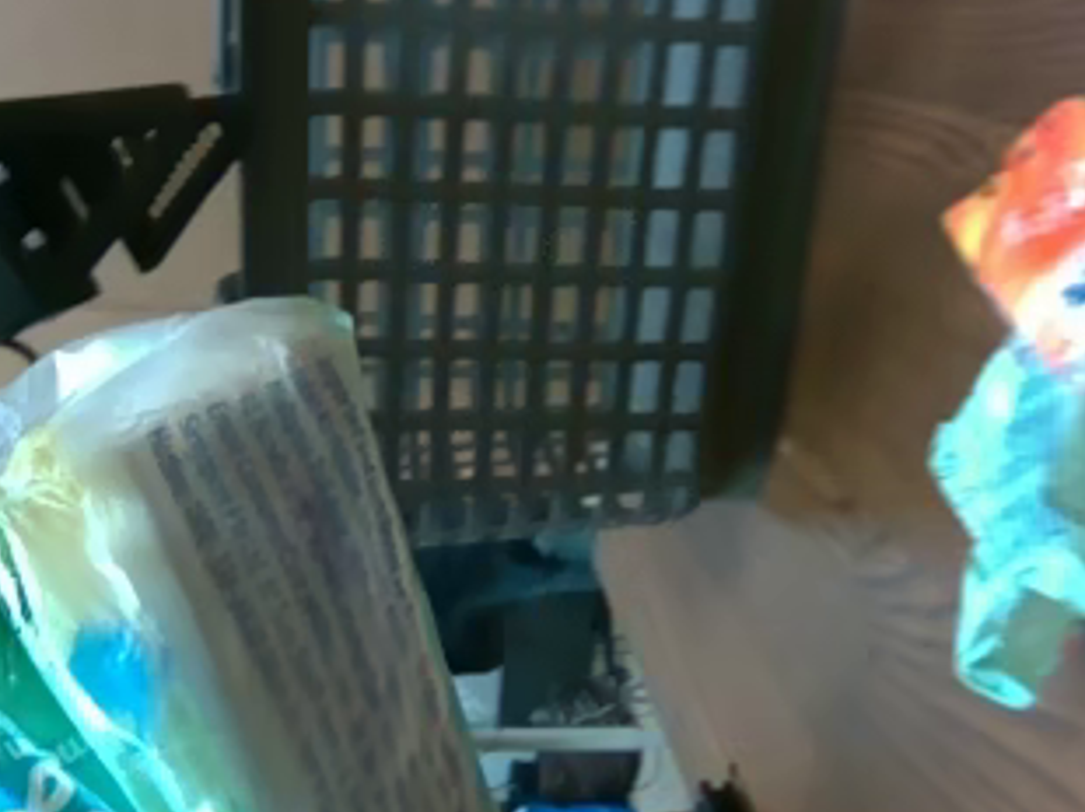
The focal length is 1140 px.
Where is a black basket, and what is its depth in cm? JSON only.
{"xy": [540, 106], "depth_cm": 51.1}
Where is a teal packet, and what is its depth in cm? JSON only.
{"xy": [1037, 474], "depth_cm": 30.2}
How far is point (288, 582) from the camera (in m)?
0.079
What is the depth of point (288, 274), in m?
0.524
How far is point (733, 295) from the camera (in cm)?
56.0
